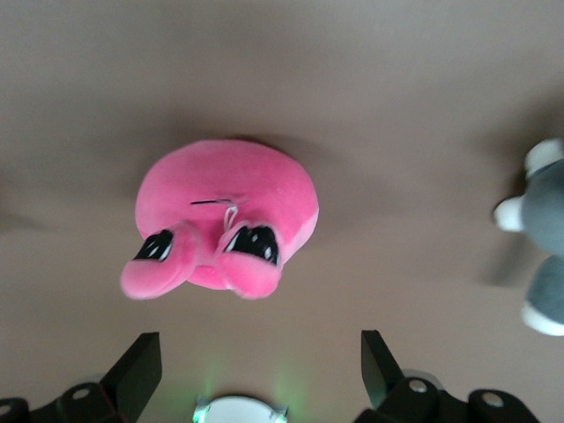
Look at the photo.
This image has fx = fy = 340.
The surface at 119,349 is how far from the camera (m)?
about 0.606 m
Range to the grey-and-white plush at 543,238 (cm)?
about 36.1 cm
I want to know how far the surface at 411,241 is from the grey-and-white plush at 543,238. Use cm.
about 13.9 cm
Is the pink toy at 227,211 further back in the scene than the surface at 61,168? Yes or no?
no
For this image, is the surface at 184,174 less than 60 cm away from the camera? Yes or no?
yes
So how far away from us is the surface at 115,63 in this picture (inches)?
about 13.8 in
